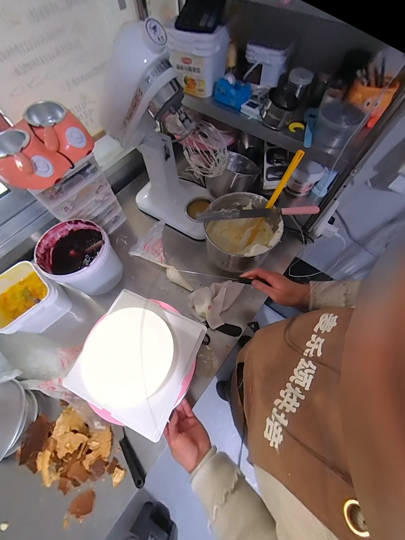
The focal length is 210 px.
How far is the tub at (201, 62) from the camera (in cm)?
64.6
